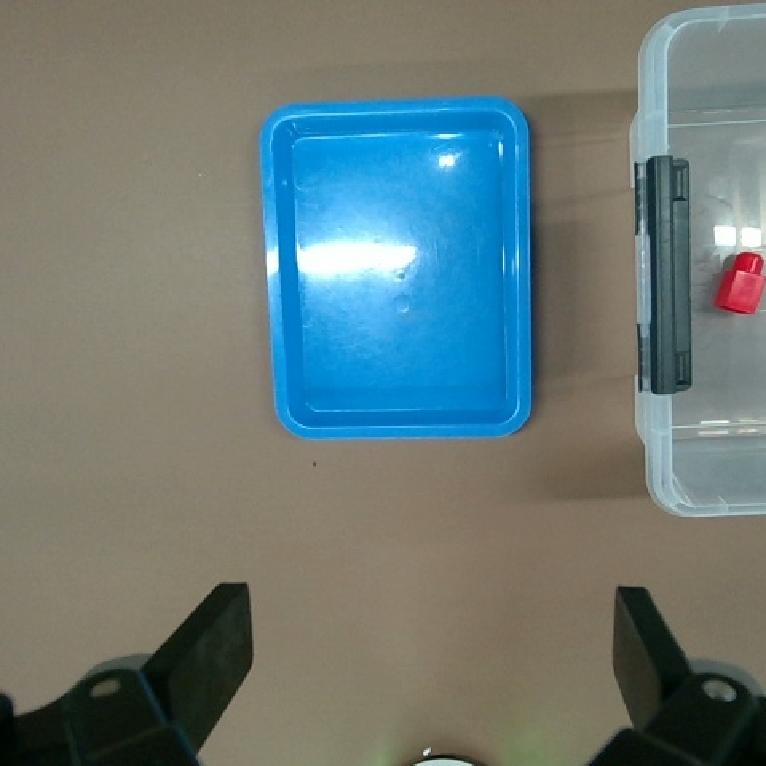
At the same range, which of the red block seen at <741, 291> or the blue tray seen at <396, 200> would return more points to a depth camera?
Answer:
the blue tray
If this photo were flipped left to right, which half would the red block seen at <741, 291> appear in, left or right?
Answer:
left
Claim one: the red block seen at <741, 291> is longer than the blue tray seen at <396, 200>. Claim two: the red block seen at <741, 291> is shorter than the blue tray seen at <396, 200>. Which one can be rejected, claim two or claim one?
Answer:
claim one
